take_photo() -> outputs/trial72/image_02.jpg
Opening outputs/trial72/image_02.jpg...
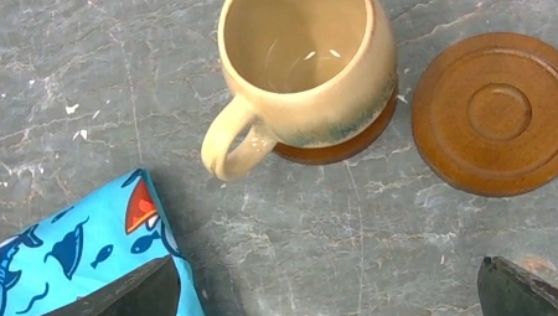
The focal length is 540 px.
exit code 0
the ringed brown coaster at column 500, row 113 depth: 33.5 centimetres.
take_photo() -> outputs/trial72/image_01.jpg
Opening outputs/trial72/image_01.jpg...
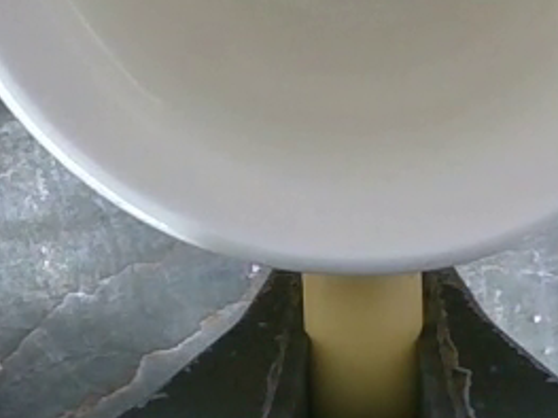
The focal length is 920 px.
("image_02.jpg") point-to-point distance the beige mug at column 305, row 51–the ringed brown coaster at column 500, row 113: 13.3 centimetres.
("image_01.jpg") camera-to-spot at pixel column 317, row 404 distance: 10.4 centimetres.
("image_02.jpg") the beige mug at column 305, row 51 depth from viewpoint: 36.3 centimetres.
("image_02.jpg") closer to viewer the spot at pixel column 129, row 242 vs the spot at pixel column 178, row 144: The spot at pixel column 129, row 242.
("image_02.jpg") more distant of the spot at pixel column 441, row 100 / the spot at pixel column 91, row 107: The spot at pixel column 91, row 107.
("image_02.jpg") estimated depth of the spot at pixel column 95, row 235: 34.3 centimetres.
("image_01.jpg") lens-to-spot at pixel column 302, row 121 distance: 9.8 centimetres.
